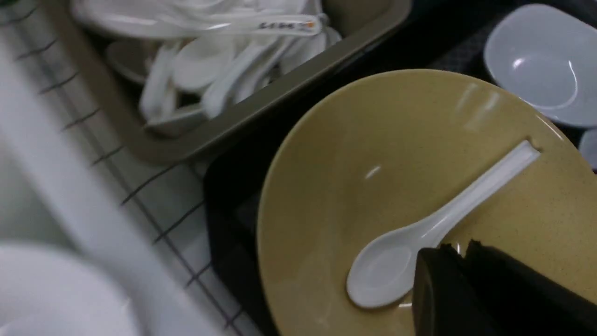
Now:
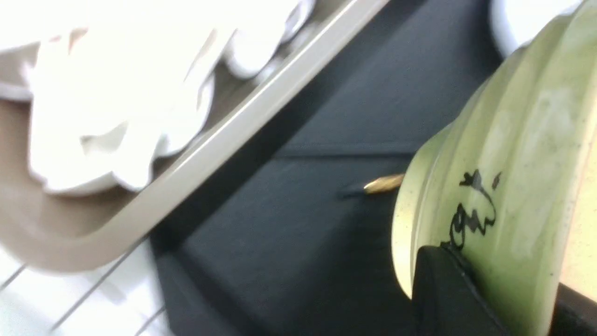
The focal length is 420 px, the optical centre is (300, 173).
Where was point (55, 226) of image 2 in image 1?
[145, 140]
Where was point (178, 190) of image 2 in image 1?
[232, 123]
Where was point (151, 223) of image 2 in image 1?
[210, 143]
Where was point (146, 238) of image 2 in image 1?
[200, 206]
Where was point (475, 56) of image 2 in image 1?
hidden
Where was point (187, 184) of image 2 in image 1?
[239, 119]
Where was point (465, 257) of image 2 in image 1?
on the gripper
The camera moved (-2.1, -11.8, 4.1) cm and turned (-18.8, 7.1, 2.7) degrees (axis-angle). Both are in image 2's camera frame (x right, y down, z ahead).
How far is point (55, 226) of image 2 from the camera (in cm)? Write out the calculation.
Match in image 1: (145, 140)
Lens distortion: small
Without the rotation = (145, 140) rotated by (18.8, -7.1, -2.7) degrees = (61, -4)
Disparity in y = -4 − 226 = -230 px
Pixels from centre = -4 − 173 = -177 px
Depth = (focal length × move down − pixels from centre × move ahead) / disparity = (420 × (-11.8) − (-177) × 4.1) / (-230) = (-4956 − (-725.7)) / (-230) = -4230.3 / (-230) = 18.4 cm
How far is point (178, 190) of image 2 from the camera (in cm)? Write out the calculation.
Match in image 1: (232, 123)
Lens distortion: small
Without the rotation = (232, 123) rotated by (18.8, -7.1, -2.7) degrees = (161, -27)
Disparity in y = -27 − 190 = -217 px
Pixels from centre = -27 − 173 = -200 px
Depth = (focal length × move down − pixels from centre × move ahead) / disparity = (420 × (-11.8) − (-200) × 4.1) / (-217) = (-4956 − (-820)) / (-217) = -4136 / (-217) = 19.1 cm
